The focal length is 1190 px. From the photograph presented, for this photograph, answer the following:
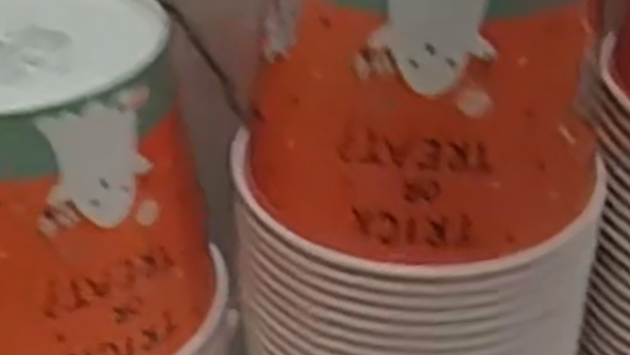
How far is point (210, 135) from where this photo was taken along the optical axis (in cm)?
60.8

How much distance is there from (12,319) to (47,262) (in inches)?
1.12

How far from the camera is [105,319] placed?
481 mm

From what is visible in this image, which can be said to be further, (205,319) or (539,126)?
(205,319)

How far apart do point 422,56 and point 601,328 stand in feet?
0.688

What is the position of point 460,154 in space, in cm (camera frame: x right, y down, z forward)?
(5.5, -0.9, 45.5)

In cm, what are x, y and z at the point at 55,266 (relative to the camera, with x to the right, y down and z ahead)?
(-10.1, 3.5, 46.1)

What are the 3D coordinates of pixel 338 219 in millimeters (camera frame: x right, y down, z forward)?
(9, 17, 474)

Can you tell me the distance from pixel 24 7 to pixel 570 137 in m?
0.239

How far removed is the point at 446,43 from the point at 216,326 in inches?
7.04

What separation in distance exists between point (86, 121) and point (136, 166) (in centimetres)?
3.1

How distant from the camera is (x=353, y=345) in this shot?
0.521 metres

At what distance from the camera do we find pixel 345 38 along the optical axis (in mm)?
442

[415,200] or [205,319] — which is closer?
[415,200]

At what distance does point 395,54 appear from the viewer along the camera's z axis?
0.437 m

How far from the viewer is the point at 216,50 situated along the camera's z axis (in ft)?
1.910

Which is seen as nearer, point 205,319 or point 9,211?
point 9,211

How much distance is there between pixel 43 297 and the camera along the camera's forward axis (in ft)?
1.518

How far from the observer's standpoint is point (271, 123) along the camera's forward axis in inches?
19.26

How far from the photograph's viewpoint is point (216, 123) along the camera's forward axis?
1.990ft

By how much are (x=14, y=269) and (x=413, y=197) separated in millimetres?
157
